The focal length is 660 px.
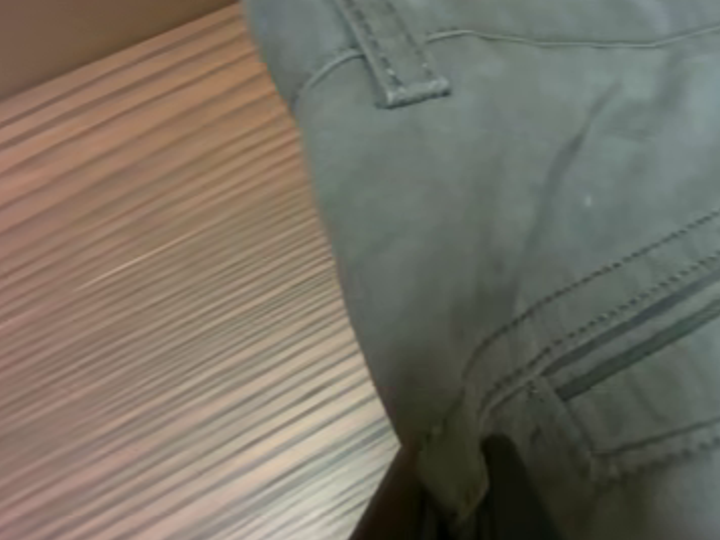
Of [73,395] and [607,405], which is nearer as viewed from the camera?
[607,405]

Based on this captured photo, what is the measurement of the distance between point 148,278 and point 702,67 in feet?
0.65

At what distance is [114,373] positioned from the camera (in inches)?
8.66

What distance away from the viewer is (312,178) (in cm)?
22.3

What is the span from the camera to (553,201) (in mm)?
197

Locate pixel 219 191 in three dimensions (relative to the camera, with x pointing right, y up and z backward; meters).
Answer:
(-0.048, 0.028, -0.237)

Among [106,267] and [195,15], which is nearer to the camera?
[106,267]

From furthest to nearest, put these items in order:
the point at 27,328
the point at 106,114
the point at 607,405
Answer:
the point at 106,114
the point at 27,328
the point at 607,405

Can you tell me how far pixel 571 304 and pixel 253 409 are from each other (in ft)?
0.34

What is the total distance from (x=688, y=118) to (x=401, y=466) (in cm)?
17.2

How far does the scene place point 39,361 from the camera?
0.22 meters

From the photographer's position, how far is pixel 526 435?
0.19 metres

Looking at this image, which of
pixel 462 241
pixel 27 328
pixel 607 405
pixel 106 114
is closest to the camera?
pixel 607 405

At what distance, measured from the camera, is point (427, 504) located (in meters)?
0.07

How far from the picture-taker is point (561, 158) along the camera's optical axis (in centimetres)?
20.0

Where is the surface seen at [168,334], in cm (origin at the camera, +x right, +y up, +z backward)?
(-6.0, -2.0, -22.2)

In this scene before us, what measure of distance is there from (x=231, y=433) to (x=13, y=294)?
8.7 cm

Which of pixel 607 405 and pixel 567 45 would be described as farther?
pixel 567 45

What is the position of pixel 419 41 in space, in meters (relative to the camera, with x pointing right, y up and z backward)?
(0.020, 0.077, -0.215)

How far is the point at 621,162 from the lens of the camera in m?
0.20

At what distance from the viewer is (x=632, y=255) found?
188 millimetres

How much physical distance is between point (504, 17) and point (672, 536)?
6.57 inches

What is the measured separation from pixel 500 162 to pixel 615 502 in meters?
0.10
